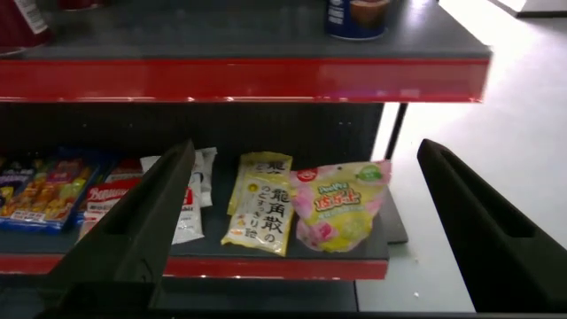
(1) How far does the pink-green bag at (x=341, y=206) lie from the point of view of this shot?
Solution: 520 mm.
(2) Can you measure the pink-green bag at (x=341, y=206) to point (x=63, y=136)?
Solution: 729 mm.
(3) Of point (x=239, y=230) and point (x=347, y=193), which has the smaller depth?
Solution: Point (x=347, y=193).
